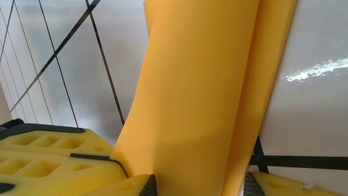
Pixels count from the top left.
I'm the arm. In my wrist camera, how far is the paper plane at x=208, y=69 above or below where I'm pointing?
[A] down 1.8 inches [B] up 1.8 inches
[B] up 1.8 inches
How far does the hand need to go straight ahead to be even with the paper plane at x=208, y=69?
0.2 inches
